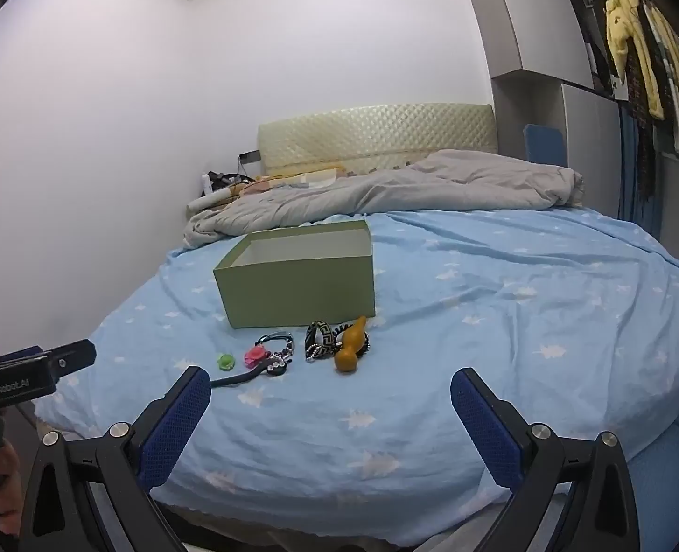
[request] Is the surface at x=262, y=291 located more distant from the camera compared to the surface at x=498, y=371?
[reply] Yep.
[request] Do you think the surface at x=238, y=90 or the surface at x=448, y=277 is closer to the camera?
[reply] Depth-wise, of the surface at x=238, y=90 and the surface at x=448, y=277, the nearer is the surface at x=448, y=277.
[request] Estimate the camera's range to the surface at x=247, y=64.
[reply] The camera sees the surface at x=247, y=64 at a depth of 1706 mm.
[request] Which would the camera see as farther away: the surface at x=397, y=332 or the surface at x=338, y=488?
[reply] Of the two, the surface at x=397, y=332 and the surface at x=338, y=488, the farther is the surface at x=397, y=332.
